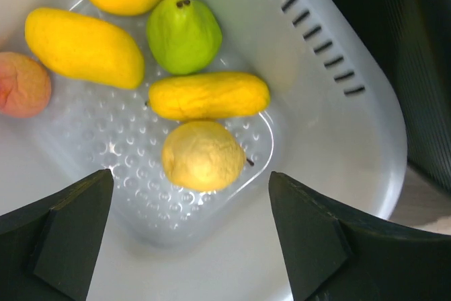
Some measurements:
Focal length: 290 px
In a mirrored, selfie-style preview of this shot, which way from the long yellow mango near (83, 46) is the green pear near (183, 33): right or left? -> Left
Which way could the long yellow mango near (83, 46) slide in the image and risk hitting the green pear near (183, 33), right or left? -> Right
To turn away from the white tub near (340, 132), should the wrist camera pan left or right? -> Left
